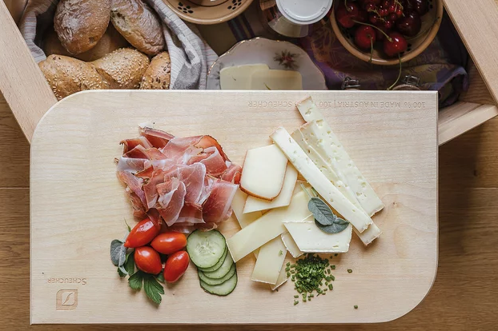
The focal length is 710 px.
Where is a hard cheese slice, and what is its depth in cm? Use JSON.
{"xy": [338, 157], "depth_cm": 76.3}
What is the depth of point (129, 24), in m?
0.84
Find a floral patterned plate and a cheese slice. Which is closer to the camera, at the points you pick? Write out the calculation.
Floral patterned plate: at (271, 58), depth ≈ 86.4 cm
Cheese slice: at (335, 181), depth ≈ 76.0 cm
Comparison: 76.0 < 86.4
Closer to the camera: cheese slice
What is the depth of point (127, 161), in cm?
74.2
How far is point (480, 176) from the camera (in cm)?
92.7
